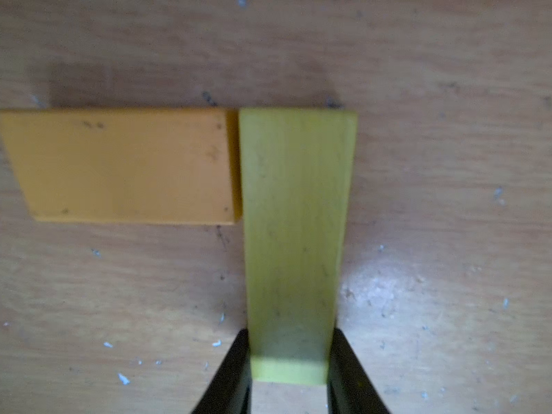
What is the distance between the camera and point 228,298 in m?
0.089

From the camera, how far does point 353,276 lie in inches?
3.23

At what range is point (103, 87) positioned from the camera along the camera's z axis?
0.221ft

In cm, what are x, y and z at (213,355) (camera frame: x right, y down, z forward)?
(-2.7, 6.0, 10.1)

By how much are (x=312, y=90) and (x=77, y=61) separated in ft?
0.210

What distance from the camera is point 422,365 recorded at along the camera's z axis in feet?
0.311

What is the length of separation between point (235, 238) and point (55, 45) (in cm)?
6.9

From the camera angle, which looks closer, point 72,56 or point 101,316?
point 72,56

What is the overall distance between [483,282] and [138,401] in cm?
15.9

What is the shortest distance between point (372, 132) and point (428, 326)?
7.4cm

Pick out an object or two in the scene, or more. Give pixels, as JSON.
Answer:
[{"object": "yellow building block", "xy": [294, 230]}, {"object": "orange-yellow block", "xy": [122, 165]}]

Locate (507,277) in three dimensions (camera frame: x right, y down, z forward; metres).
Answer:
(0.082, 0.023, 0.078)

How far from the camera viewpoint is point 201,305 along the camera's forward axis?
9.2 centimetres

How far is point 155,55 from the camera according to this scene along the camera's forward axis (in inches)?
2.50

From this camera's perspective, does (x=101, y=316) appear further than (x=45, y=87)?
Yes

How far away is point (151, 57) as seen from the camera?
0.209 feet

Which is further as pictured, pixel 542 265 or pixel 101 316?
pixel 101 316

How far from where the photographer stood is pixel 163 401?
114 mm
